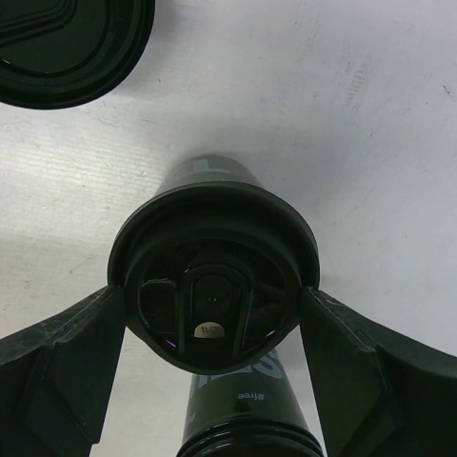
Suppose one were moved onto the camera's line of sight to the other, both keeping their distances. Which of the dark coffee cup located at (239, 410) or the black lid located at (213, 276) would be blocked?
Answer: the dark coffee cup
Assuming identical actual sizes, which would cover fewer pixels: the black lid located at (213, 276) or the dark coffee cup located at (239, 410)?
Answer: the dark coffee cup
